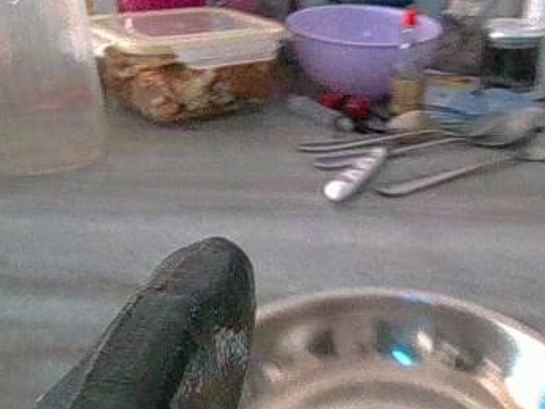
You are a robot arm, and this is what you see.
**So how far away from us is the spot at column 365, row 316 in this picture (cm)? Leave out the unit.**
25.2

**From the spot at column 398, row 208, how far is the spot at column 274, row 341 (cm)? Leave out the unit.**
15.3

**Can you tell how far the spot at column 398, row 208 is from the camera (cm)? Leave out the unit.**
37.2

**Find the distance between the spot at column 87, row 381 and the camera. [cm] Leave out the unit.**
6.5

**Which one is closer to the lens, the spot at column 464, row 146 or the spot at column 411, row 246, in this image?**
spot at column 411, row 246

